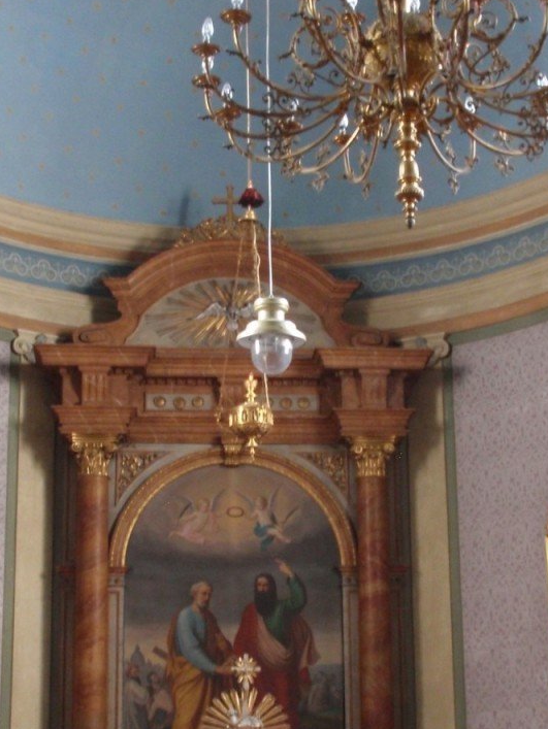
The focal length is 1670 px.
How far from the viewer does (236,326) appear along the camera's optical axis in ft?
44.8

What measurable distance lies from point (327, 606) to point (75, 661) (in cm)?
203

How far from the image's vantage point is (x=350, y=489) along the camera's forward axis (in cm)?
1343

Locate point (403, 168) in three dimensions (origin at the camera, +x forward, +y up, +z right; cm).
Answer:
(662, 78, 51)

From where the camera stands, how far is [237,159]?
46.8 ft

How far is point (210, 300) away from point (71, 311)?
1158mm

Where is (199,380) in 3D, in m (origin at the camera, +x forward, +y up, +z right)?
(13.56, -0.14, -0.60)

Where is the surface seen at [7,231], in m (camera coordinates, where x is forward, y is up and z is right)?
(13.58, 1.08, -2.16)

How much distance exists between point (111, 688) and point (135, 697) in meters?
0.21

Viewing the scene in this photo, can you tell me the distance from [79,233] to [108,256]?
32 centimetres

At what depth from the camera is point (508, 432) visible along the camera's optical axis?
13188 mm

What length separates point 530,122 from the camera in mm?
7400

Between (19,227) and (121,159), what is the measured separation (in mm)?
1070

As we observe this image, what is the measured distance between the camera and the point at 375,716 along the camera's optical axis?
1267 cm

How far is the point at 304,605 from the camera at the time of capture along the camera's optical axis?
13.2 metres

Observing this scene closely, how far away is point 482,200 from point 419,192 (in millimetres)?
7168

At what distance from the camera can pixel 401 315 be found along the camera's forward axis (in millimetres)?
14044

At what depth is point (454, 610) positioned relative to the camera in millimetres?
13167
